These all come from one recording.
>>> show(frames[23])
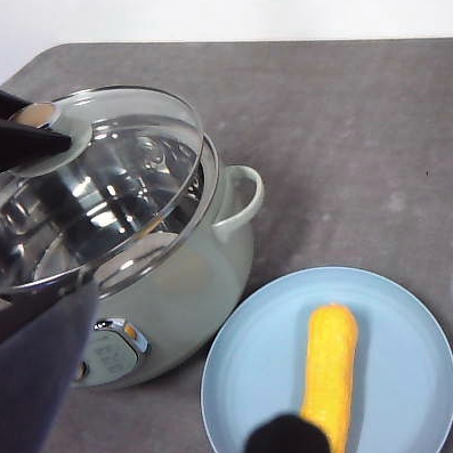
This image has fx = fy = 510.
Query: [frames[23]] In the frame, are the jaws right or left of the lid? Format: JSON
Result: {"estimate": "right"}
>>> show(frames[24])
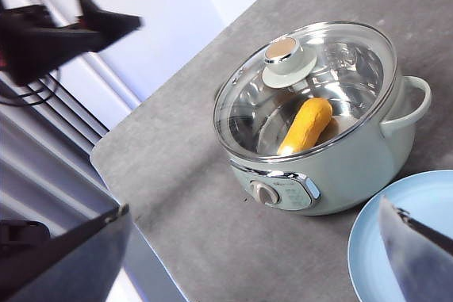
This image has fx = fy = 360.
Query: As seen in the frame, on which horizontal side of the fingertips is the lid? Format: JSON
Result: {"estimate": "right"}
